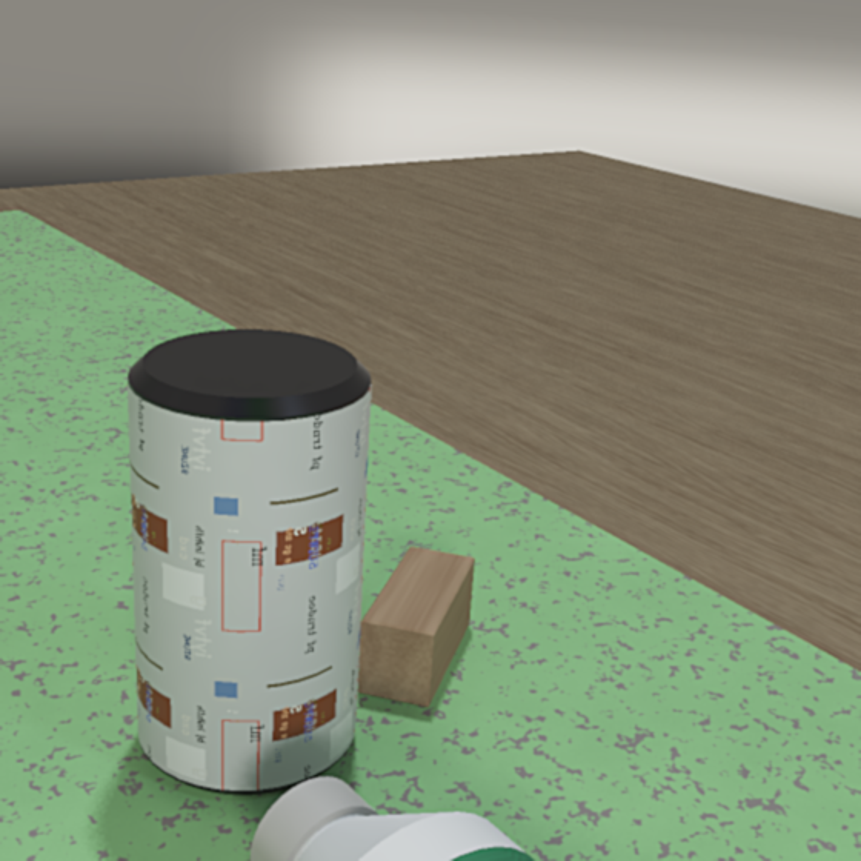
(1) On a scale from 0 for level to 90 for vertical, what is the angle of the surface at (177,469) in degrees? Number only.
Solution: 90
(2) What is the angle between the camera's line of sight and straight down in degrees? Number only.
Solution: 68
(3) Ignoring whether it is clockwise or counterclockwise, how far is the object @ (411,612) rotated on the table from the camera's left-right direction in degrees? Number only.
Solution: 75
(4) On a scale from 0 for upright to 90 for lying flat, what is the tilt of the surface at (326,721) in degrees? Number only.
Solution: 0
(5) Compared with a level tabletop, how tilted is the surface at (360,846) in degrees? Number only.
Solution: 38
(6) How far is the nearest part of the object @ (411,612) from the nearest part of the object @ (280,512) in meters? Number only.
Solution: 0.008
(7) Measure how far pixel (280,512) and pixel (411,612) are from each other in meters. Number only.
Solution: 0.096
